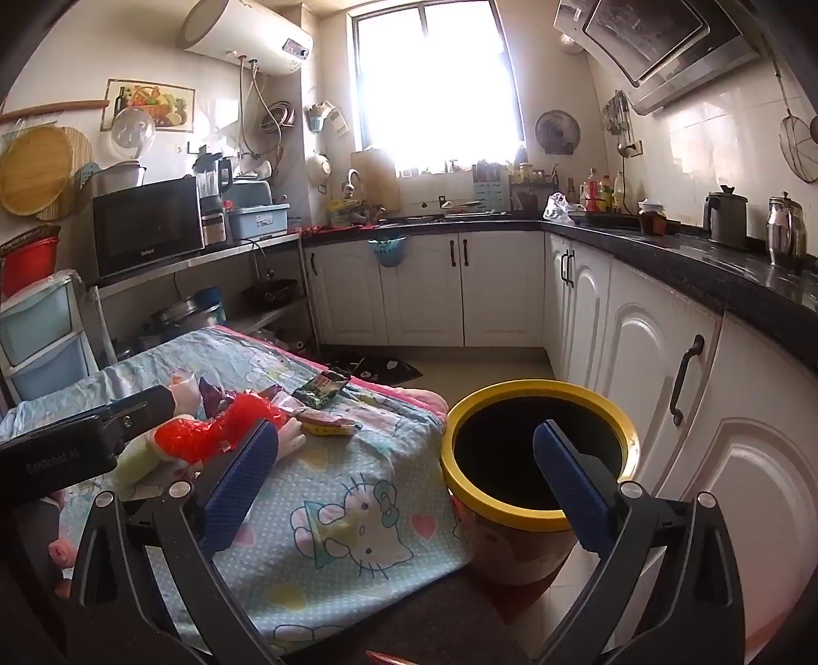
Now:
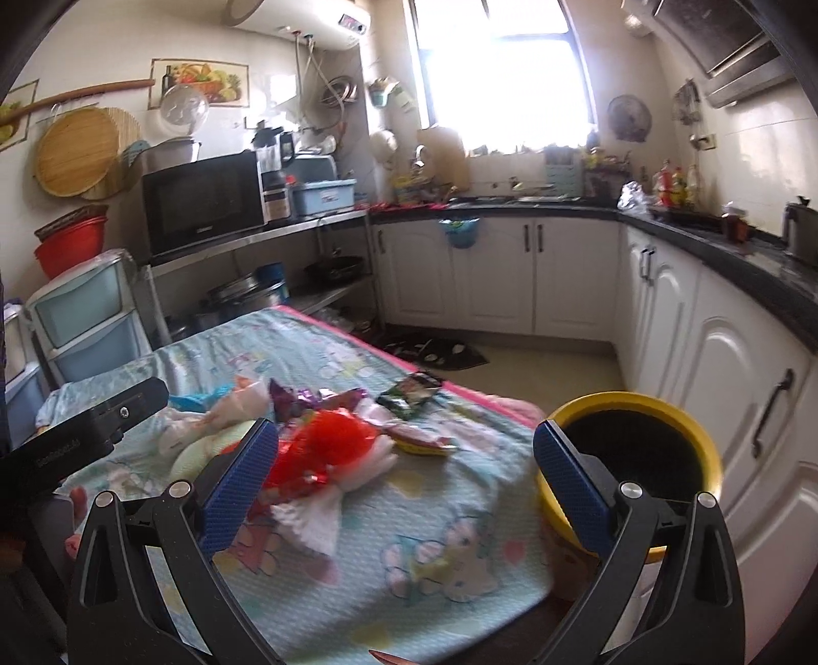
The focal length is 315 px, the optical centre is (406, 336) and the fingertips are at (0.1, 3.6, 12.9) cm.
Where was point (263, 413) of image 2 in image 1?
[195, 408]
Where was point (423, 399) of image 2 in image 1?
[332, 391]
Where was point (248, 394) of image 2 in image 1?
[181, 390]
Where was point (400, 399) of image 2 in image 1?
[312, 393]
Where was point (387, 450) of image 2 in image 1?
[296, 431]
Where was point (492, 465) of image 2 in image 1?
[389, 441]
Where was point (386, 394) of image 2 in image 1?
[301, 389]
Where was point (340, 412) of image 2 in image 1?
[255, 400]
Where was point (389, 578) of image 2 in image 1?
[296, 537]
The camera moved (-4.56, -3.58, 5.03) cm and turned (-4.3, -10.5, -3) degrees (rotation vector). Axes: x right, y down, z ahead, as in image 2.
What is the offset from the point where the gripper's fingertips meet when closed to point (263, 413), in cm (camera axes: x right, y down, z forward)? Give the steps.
Same point in image 1: (195, 408)
Lens distortion: too large to triangulate
Depth ≈ 32.2 cm
Right of the camera ≈ -16.2 cm
Down from the camera ≈ 8.8 cm
Offset = (right, down, depth) − fingertips = (-16.2, 8.8, 32.2) − (0.1, 3.6, 12.9) = (-16.3, 5.2, 19.3) cm
Between the fingers? no
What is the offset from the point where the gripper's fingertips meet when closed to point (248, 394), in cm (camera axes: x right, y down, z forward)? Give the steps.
Same point in image 1: (181, 390)
Lens distortion: large, but it has little effect on this depth
With the camera's turn undone = (181, 390) rotated by (4.3, 10.5, 3) degrees = (259, 353)
Disparity in y = 353 − 394 = -41 px
Pixels from centre = 353 − 336 = 17 px
Depth = (focal length × move down − pixels from centre × move ahead) / disparity = (315 × (-3.58) − 17 × 5.03) / (-41) = (-1127.7 − 85.51) / (-41) = -1213.21 / (-41) = 29.6 cm
Right of the camera ≈ -16.6 cm
Down from the camera ≈ 6.2 cm
Offset = (right, down, depth) − fingertips = (-16.6, 6.2, 29.6) − (0.1, 3.6, 12.9) = (-16.7, 2.6, 16.7) cm
Between the fingers? no
